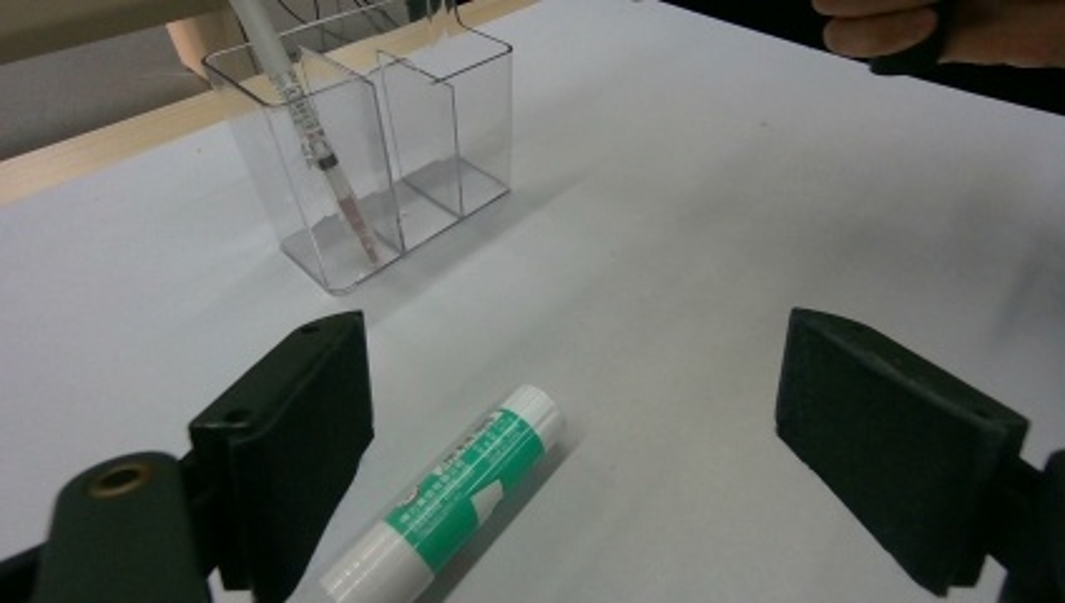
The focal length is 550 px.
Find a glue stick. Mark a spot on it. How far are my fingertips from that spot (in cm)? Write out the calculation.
Where the fingertips would meet: at (578, 338), depth ~ 11.4 cm
Glue stick: at (385, 569), depth ~ 16.2 cm
Ahead = object depth - fingertip depth = 16.2 - 11.4 = 4.8 cm
Right of the fingertips ~ -5.4 cm
Down from the fingertips ~ 7.2 cm
Distance = sqrt(ahead**2 + right**2 + down**2) = sqrt(4.8**2 + (-5.4)**2 + 7.2**2) = 10.2 cm
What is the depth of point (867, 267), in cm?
29.3
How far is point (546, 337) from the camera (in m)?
0.255
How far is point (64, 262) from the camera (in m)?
0.284
